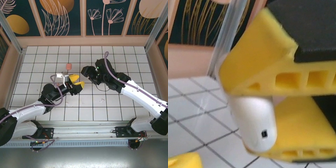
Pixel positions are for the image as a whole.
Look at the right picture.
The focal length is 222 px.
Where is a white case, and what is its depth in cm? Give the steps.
Position in the image: (253, 123)
Endpoints: (237, 125), (275, 120)
Size in pixels = √((275 − 237)² + (125 − 120)²) = 38 px
True size ≈ 1.9 cm
Distance from the camera = focal length × true size ÷ size in pixels = 222 × 1.9 ÷ 38 = 11.1 cm
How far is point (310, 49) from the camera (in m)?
0.08
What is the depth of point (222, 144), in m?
0.52
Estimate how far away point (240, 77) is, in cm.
9.5
